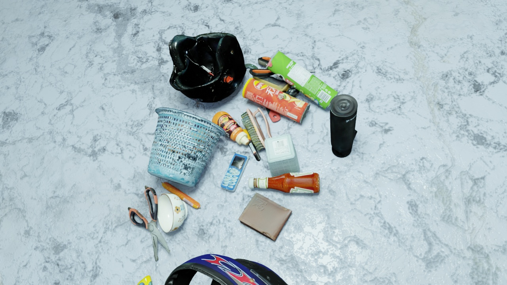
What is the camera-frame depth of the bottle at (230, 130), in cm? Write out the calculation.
Edges: (215, 113), (248, 144)
True size across the view ~ 14.4 cm
Size in the image = sqrt((248 - 215)**2 + (144 - 113)**2) = 45 px
Focal length ~ 360 px
Distance = focal length * true size / size in the image = 360 * 14.4 / 45 = 115.2 cm
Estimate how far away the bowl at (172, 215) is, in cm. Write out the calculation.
Edges: (169, 193), (169, 232)
True size across the view ~ 11.5 cm
Size in the image = 232 - 193 = 39 px
Distance = focal length * true size / size in the image = 360 * 11.5 / 39 = 106.2 cm
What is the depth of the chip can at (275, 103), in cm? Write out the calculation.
Edges: (244, 85), (305, 113)
True size across the view ~ 21.6 cm
Size in the image = sqrt((305 - 244)**2 + (113 - 85)**2) = 67 px
Distance = focal length * true size / size in the image = 360 * 21.6 / 67 = 116.1 cm
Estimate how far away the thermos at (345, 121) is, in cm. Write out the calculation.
Edges: (343, 94), (343, 157)
True size across the view ~ 17.5 cm
Size in the image = 157 - 94 = 63 px
Distance = focal length * true size / size in the image = 360 * 17.5 / 63 = 100.0 cm
